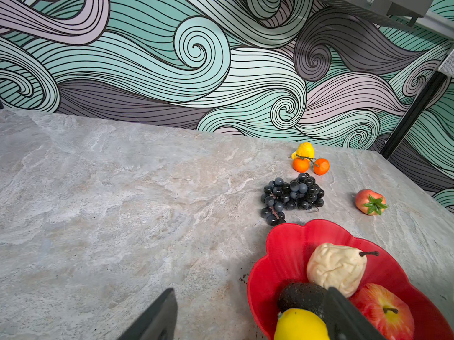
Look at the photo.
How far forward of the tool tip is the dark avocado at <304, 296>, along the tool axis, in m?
0.090
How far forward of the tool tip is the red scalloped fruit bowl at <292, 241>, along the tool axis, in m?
0.174
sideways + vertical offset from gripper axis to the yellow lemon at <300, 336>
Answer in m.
right by 0.044, then down by 0.106
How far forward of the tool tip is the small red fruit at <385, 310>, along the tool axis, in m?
0.076
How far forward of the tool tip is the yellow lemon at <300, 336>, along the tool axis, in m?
0.035
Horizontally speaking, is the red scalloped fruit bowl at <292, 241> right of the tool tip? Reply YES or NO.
YES
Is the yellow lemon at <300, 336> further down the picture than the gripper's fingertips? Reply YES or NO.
YES
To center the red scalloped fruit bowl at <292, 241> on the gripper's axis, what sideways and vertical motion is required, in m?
right by 0.066, then down by 0.132
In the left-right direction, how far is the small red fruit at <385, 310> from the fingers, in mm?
right by 152
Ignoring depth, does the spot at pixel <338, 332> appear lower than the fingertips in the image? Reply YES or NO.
YES
